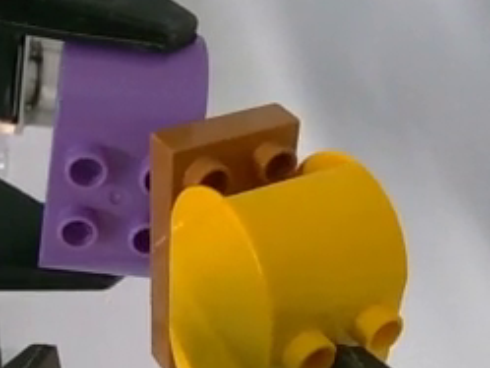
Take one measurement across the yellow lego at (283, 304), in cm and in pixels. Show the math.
Physical span ≈ 5.1 cm
Edge pixels: (172, 335), (405, 272)
Span in pixels = √((405 - 172)² + (335 - 272)²) = 241 px
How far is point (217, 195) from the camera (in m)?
0.145
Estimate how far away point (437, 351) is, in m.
0.303
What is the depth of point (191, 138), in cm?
15.6
